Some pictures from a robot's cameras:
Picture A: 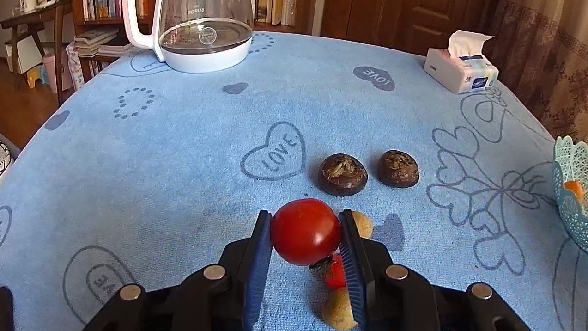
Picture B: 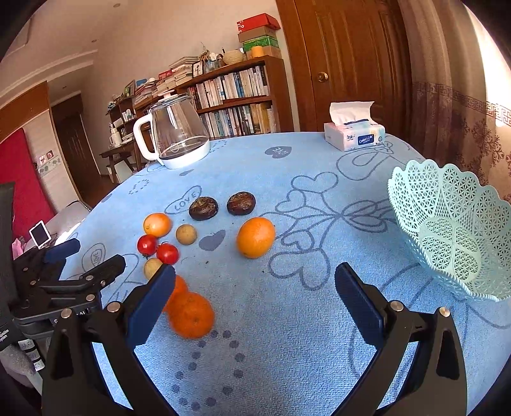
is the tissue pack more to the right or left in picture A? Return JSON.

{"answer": "right"}

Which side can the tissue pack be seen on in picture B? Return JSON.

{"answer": "right"}

